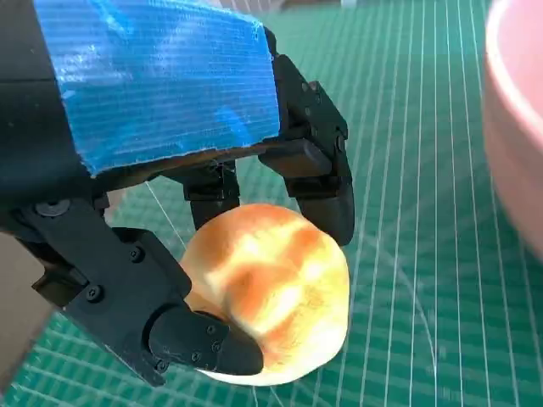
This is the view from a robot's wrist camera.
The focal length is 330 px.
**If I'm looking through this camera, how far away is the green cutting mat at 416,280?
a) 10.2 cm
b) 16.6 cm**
b)

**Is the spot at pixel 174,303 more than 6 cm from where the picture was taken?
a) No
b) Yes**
b)

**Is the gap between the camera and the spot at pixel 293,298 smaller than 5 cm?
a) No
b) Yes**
a)

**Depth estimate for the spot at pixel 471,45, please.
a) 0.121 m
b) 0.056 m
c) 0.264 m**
c)

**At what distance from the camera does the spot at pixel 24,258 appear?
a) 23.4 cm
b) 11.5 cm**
a)

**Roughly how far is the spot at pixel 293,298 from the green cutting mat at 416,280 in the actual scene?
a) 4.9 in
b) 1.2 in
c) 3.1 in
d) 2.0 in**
c)

